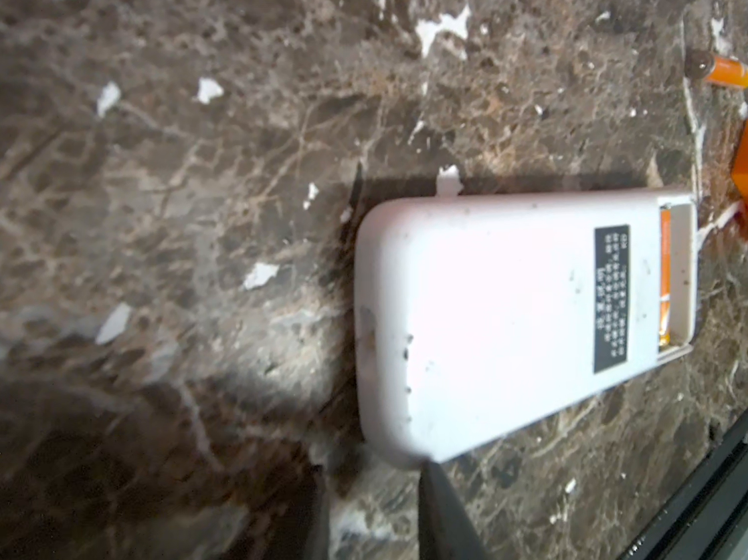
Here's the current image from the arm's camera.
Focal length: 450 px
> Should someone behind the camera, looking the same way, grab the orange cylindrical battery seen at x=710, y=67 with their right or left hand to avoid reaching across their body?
right
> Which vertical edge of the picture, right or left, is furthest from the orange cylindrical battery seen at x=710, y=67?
left
